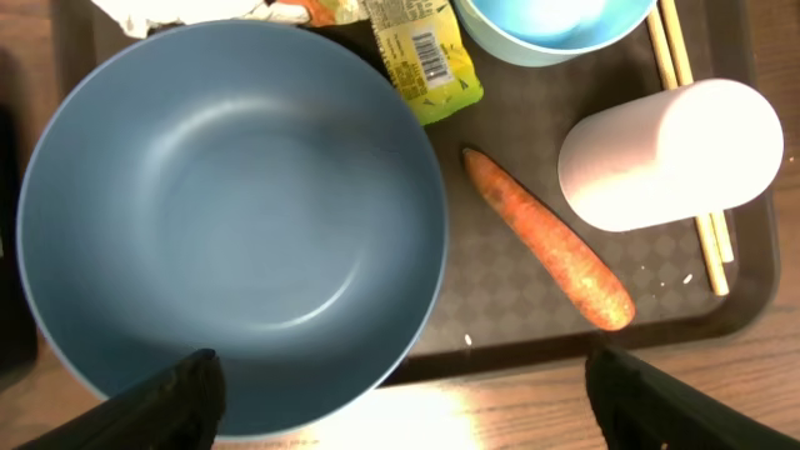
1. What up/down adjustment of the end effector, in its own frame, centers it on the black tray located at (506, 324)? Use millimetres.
Down 93 mm
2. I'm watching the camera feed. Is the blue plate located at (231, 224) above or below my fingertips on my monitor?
Above
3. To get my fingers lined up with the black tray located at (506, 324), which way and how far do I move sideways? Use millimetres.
Right 64 mm
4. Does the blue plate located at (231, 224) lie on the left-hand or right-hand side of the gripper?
Left
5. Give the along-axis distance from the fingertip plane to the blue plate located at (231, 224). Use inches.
5.6 in
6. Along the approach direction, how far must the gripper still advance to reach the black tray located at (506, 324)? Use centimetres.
12.8 cm
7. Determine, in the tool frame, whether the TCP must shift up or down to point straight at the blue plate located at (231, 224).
Down
